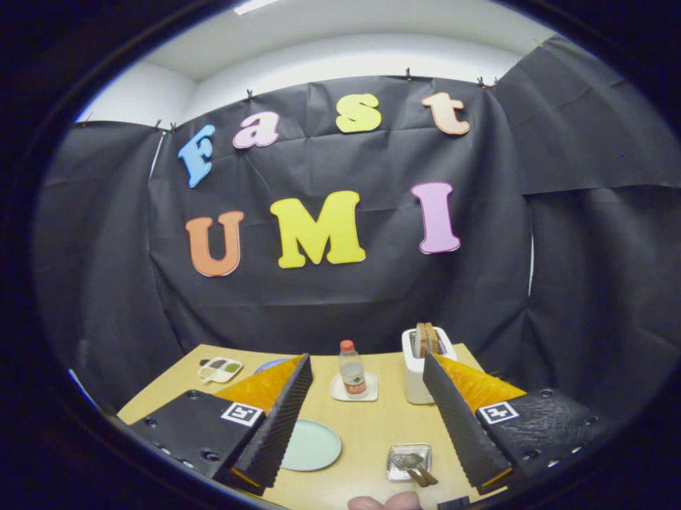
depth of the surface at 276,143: 32.8in
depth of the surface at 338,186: 32.7in
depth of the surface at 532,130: 20.3in
